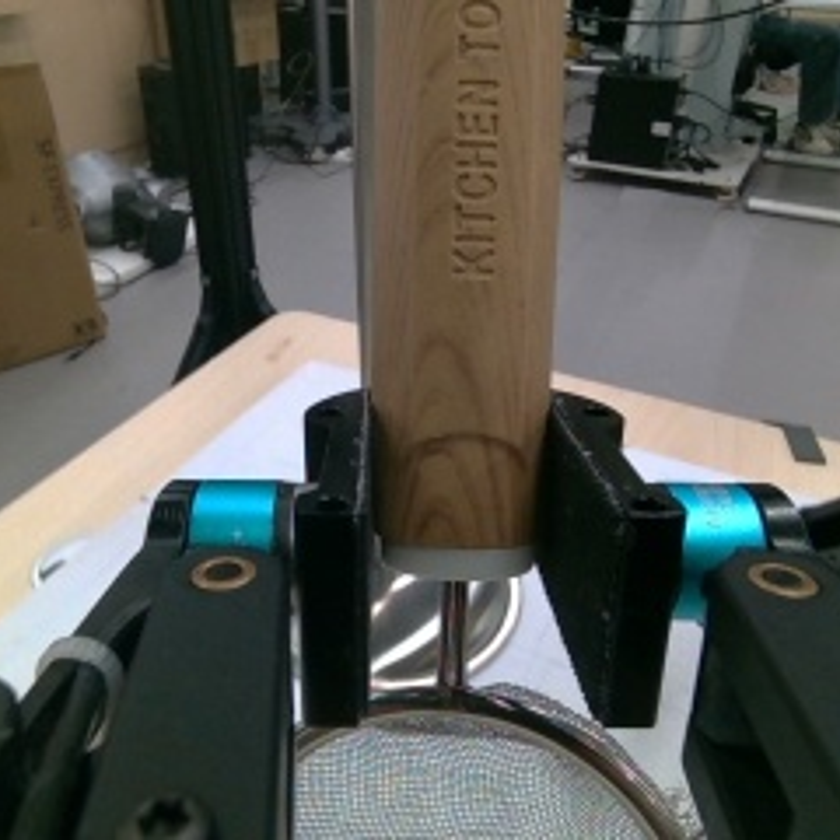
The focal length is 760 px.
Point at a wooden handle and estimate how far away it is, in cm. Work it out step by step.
Pixel: (467, 54)
Edges: (369, 290), (551, 290)
Size in pixels = 551 - 369 = 182 px
Physical size: about 2.1 cm
Depth = focal length * physical size / size in pixels = 760 * 2.1 / 182 = 8.8 cm
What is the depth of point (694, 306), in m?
2.15
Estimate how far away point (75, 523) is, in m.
0.47
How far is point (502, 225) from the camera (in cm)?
8.6
